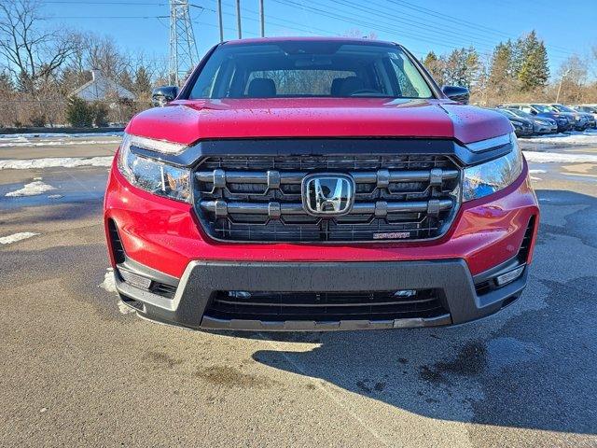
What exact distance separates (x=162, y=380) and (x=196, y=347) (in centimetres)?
35

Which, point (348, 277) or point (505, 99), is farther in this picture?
point (505, 99)

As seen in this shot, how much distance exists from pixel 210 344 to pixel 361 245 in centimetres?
130

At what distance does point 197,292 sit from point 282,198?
0.55 m

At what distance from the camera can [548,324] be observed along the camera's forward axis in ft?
9.64

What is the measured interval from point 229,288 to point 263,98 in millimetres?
1269

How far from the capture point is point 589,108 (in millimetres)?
38344

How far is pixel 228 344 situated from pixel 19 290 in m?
1.93

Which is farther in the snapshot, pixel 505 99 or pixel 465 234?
pixel 505 99

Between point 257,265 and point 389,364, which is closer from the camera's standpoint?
point 257,265

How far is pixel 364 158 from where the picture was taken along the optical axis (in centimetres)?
189

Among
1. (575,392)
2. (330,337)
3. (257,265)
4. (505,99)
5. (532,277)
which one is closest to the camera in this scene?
(257,265)

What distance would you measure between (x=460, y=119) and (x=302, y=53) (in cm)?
178

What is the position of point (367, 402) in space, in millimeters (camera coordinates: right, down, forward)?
(342, 891, 2160)

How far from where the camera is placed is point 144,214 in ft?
6.48

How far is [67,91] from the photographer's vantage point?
3350 cm

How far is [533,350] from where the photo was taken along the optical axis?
8.59 ft

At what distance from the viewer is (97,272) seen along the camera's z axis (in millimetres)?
3828

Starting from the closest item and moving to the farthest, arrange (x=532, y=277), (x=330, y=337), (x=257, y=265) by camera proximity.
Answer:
(x=257, y=265) < (x=330, y=337) < (x=532, y=277)

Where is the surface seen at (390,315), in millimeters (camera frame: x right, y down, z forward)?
(417, 413, 1966)

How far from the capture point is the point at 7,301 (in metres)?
3.24

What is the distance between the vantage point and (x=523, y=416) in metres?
2.06

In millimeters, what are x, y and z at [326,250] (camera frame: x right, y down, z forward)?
(124, 115, 1882)
